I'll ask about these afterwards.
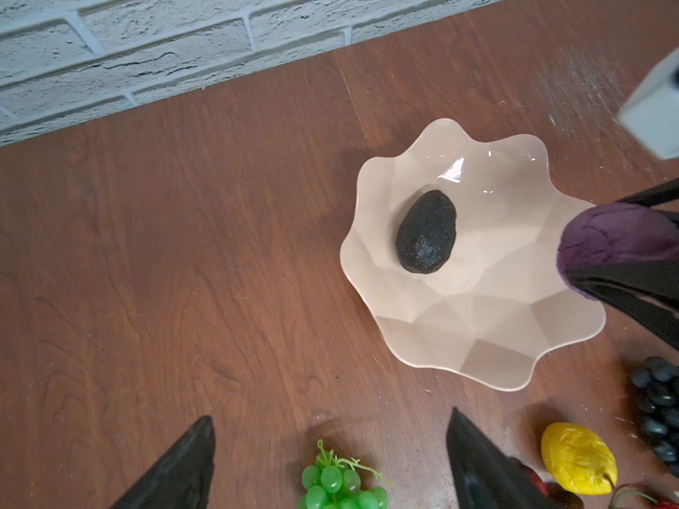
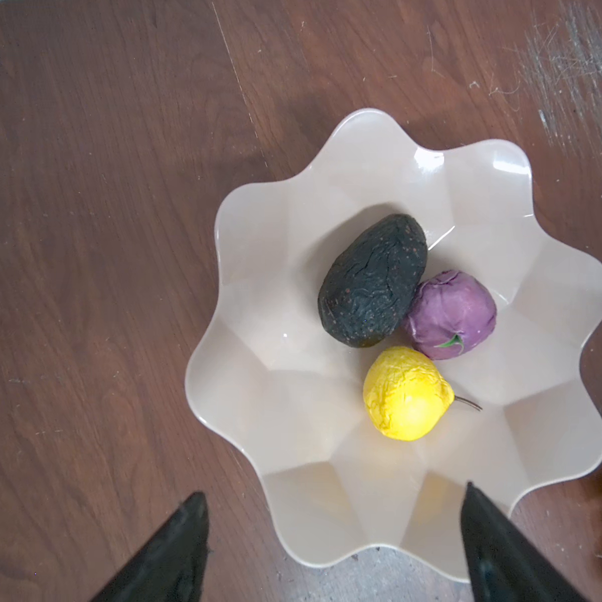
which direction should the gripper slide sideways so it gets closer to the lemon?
Right
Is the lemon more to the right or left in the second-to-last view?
Right
